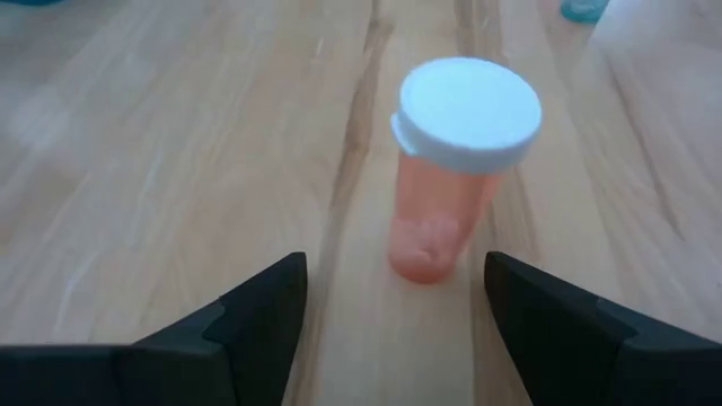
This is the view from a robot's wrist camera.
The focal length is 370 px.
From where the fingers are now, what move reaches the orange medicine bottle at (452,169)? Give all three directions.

right 0.2 inches, then up 1.5 inches, then back 1.2 inches

